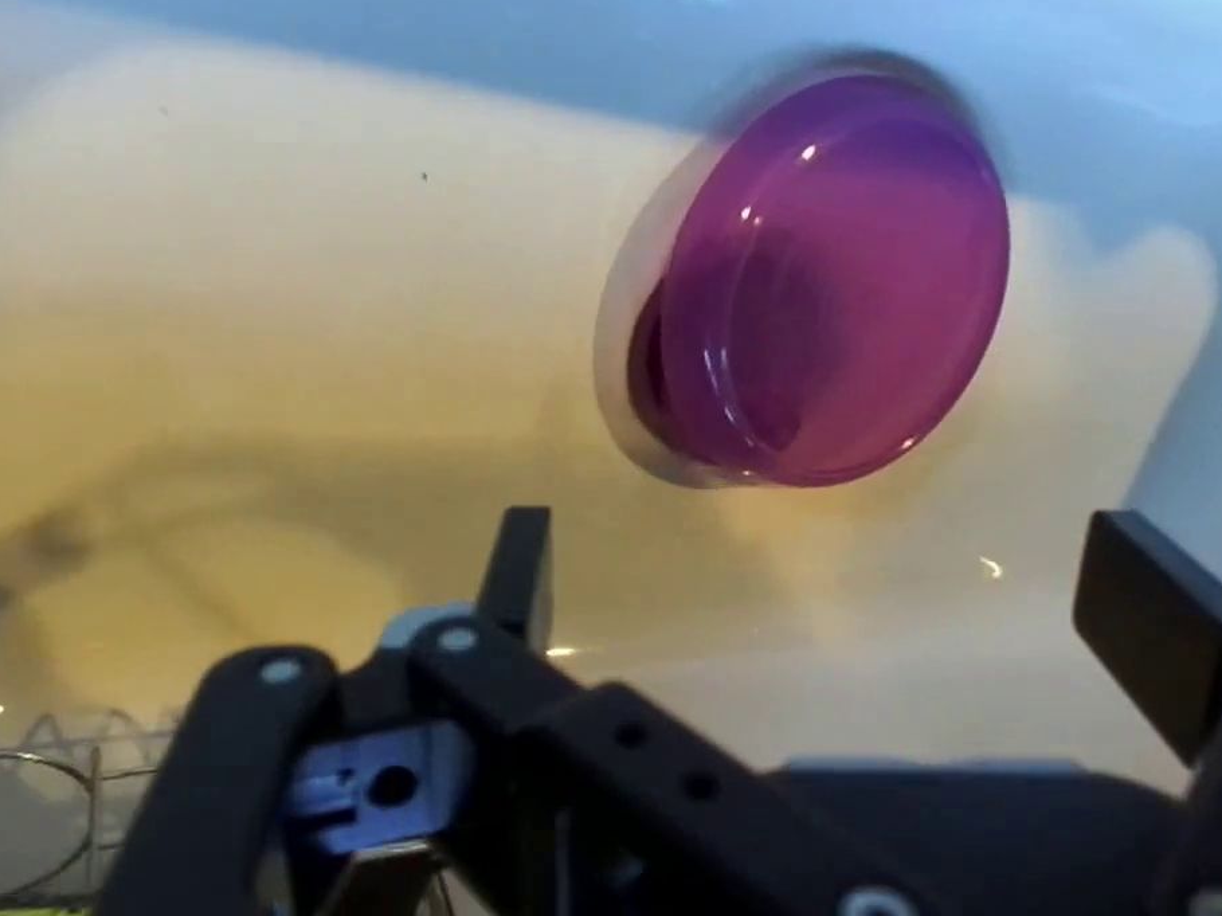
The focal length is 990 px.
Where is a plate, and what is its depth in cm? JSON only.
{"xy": [861, 286], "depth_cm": 42.7}
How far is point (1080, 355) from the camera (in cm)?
53.2
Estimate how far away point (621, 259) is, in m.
0.40
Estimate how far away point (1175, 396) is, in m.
0.57
